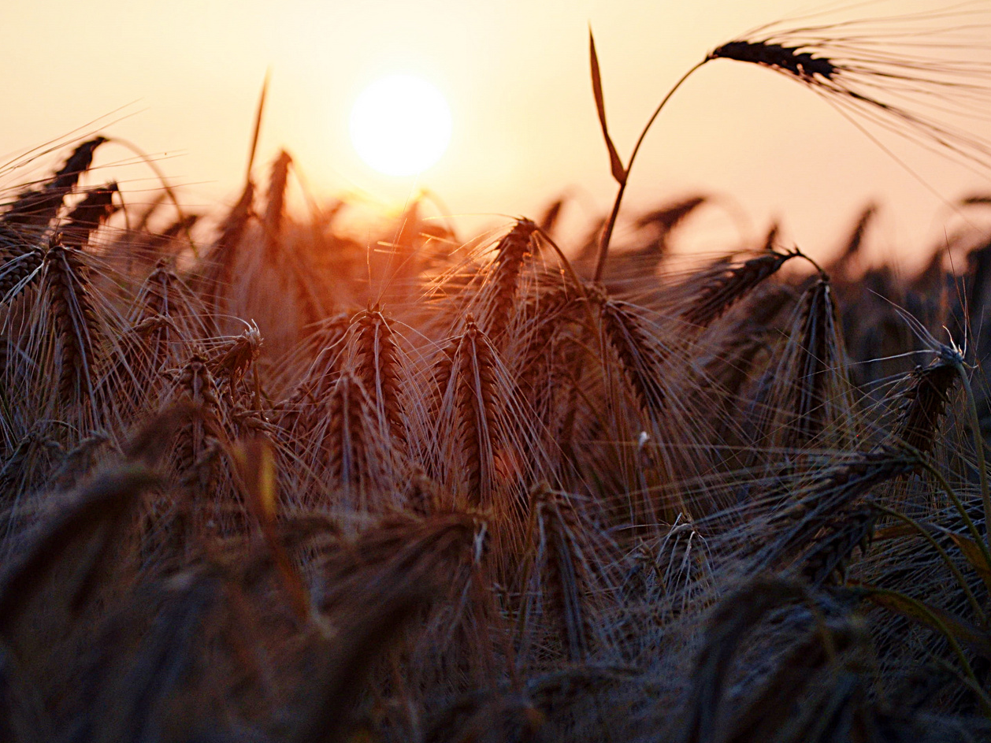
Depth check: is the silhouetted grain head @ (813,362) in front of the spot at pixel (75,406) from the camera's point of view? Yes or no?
No
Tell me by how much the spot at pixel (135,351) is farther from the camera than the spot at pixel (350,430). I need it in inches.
4.6
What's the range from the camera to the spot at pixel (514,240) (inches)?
20.0
